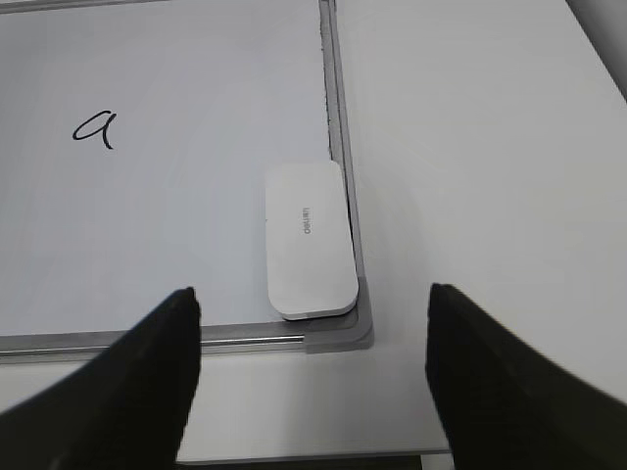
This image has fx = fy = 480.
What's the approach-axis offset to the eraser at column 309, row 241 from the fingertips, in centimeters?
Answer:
22.5 cm.
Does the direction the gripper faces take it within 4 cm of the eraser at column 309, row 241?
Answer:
No.
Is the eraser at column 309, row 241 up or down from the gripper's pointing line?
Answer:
Down.
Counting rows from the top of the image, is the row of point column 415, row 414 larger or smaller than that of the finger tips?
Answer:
Larger.
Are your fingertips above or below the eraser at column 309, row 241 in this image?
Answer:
Below.
